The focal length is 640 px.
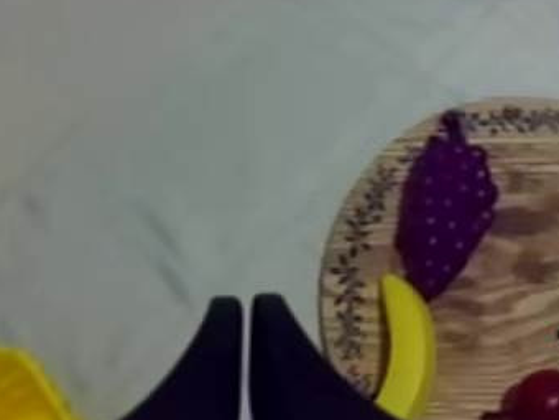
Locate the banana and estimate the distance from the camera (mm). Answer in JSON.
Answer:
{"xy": [403, 353], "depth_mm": 416}

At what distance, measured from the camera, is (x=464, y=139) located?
18.38 inches

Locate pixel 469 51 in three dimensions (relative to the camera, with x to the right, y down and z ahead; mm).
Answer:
(178, -144, 560)

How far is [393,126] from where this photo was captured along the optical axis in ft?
1.78

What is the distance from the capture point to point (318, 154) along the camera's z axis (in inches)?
21.39

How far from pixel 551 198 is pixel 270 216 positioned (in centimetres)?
23.3

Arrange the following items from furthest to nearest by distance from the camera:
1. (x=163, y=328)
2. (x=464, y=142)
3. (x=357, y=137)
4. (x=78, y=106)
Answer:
(x=78, y=106)
(x=357, y=137)
(x=163, y=328)
(x=464, y=142)

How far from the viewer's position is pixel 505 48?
556 millimetres

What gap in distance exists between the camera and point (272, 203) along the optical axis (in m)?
0.53

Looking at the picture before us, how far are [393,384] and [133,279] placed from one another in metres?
0.24

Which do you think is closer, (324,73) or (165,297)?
(165,297)

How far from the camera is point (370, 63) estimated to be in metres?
0.57

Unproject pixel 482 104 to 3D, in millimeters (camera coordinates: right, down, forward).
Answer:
(174, -88, 519)

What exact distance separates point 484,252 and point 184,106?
30.2 cm

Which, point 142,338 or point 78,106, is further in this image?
point 78,106

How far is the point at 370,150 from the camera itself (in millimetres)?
535

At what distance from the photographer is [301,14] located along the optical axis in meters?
0.61

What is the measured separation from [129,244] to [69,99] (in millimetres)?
156

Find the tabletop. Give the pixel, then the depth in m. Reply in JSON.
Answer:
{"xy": [5, 71], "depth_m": 0.506}
